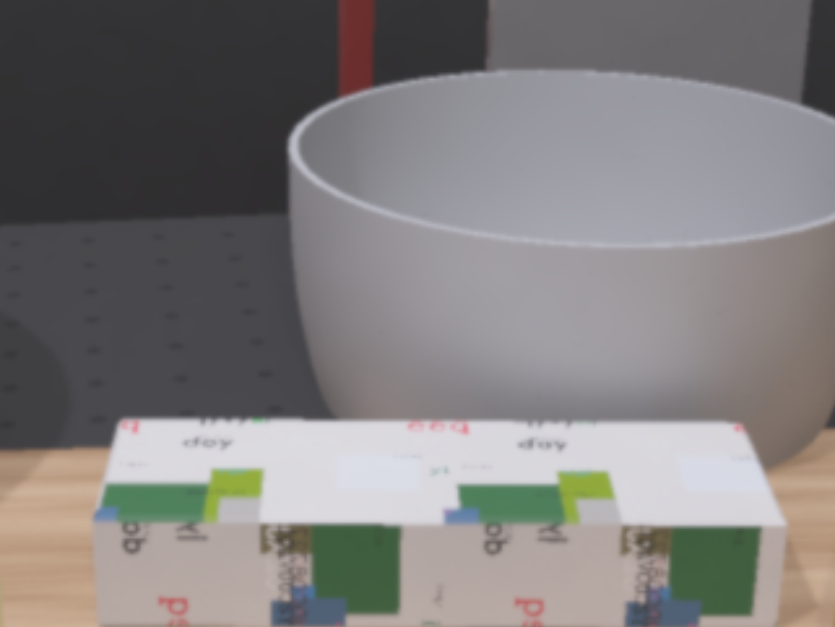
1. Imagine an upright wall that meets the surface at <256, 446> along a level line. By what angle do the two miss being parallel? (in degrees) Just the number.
90
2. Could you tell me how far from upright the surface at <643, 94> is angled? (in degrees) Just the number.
0
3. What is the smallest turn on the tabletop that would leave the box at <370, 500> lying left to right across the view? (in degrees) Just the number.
2
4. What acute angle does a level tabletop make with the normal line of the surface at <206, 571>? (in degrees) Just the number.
0
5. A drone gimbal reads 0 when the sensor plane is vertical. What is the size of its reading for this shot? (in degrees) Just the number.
22
